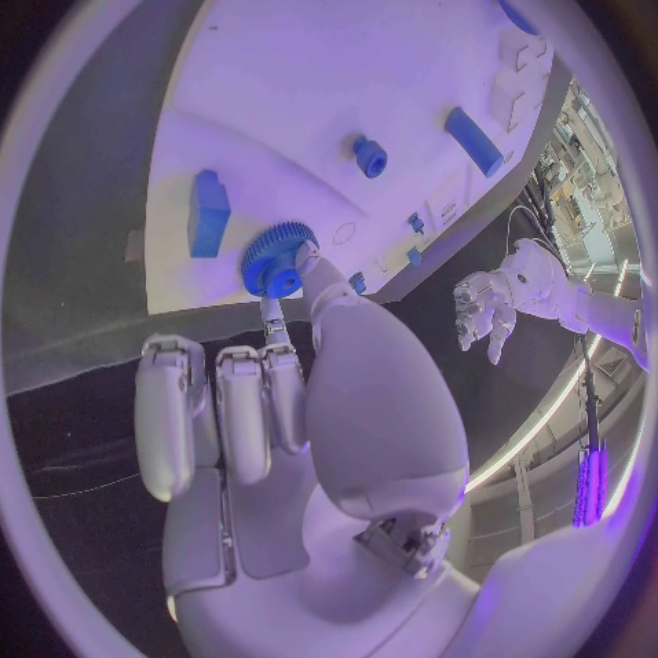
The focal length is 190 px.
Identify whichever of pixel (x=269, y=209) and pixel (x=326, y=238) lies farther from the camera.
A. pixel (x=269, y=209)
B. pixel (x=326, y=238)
B
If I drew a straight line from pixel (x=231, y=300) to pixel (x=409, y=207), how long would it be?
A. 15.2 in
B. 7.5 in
B
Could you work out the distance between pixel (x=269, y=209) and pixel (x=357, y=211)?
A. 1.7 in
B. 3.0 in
B
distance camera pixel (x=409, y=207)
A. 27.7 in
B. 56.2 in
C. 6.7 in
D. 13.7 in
C
